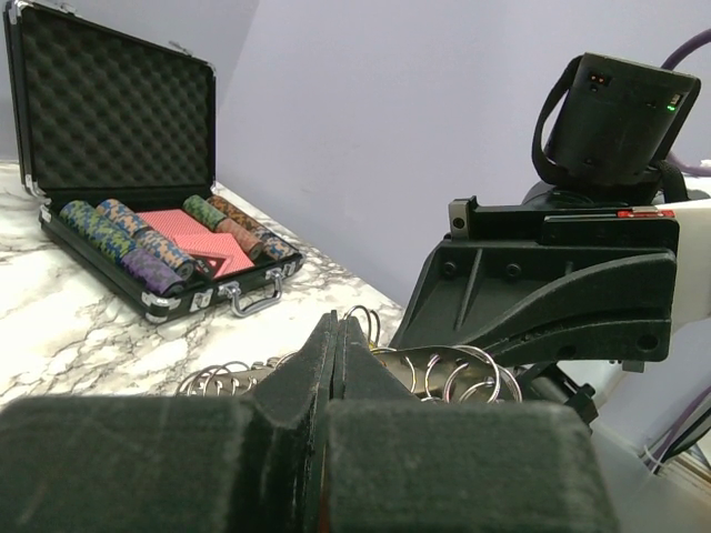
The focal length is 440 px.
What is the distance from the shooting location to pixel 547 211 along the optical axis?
201mm

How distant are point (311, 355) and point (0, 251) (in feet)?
1.659

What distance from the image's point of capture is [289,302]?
2.088 feet

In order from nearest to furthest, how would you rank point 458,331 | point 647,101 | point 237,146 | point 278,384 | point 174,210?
point 278,384 < point 458,331 < point 647,101 < point 174,210 < point 237,146

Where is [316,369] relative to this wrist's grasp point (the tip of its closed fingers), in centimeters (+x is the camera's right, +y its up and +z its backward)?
(-0.3, -0.3, 5.3)

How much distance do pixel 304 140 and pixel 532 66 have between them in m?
0.428

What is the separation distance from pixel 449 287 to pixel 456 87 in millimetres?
632

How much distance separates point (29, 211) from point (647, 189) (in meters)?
0.642

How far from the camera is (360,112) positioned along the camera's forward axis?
0.809 m

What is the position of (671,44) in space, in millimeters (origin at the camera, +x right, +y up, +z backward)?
(437, 317, -601)

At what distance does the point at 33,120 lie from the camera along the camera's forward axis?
0.490 metres

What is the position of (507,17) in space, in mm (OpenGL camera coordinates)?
(234, 401, -679)

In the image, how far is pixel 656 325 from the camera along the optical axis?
174mm

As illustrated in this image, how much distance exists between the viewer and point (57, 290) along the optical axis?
0.444 meters

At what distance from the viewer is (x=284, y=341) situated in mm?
552

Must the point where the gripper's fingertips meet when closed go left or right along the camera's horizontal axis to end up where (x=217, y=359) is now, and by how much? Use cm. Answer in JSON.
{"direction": "left", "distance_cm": 14.6}

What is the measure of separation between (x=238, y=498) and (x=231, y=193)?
0.915m

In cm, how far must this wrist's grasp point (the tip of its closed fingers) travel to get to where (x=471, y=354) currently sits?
4.8

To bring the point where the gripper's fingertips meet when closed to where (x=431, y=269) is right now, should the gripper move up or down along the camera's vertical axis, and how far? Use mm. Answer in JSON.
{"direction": "up", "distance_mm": 20}

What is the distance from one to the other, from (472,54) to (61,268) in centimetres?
66.8

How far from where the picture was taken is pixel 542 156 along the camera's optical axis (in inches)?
10.28

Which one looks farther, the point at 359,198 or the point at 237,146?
the point at 237,146

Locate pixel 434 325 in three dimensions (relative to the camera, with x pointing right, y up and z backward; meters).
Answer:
(0.031, -0.022, -0.179)

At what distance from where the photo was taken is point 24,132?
1.569 feet

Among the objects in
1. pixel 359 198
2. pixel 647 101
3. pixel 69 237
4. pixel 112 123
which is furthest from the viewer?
pixel 359 198

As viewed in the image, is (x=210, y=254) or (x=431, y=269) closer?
(x=431, y=269)

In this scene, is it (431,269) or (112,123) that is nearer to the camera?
(431,269)
